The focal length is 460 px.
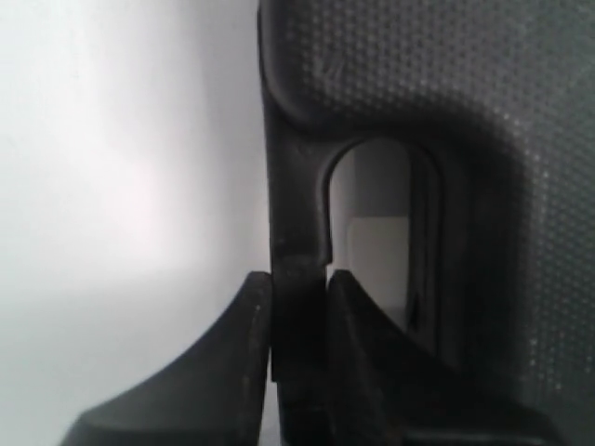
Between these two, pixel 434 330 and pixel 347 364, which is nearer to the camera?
pixel 347 364

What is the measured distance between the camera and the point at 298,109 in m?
0.086

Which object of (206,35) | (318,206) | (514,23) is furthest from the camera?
(206,35)

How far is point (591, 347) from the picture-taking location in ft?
0.310

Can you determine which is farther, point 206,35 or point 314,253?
point 206,35

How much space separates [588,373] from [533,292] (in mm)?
22

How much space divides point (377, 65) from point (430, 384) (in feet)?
0.174

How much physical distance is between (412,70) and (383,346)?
1.94 inches

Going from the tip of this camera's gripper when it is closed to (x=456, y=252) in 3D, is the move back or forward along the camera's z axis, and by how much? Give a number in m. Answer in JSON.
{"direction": "back", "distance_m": 0.018}

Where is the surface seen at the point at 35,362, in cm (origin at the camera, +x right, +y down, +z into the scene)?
(-8.5, 5.2, 15.1)

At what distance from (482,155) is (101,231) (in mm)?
111

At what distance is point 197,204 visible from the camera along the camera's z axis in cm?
14.0

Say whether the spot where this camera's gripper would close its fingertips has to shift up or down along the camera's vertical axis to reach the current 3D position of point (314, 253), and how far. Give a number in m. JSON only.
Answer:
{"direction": "up", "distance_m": 0.020}

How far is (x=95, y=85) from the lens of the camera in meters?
0.132

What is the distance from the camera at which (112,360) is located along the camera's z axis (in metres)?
0.151

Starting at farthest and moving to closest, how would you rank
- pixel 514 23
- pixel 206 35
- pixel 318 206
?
pixel 206 35 > pixel 318 206 > pixel 514 23

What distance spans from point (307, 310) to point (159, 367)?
0.224ft

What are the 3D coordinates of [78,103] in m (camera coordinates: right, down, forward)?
(-0.063, -0.029, 0.133)

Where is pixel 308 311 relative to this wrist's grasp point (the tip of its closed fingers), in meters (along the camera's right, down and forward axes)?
(0.001, -0.005, -0.007)

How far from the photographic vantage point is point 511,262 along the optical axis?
3.63 inches

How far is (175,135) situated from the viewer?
13.6 cm

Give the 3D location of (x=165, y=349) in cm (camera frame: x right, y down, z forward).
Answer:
(-4.3, 4.8, 15.1)

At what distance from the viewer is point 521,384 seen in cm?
9.6

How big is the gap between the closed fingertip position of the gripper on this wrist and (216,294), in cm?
3.8

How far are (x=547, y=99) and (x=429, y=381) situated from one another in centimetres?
5.5

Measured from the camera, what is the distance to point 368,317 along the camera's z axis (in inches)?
3.63
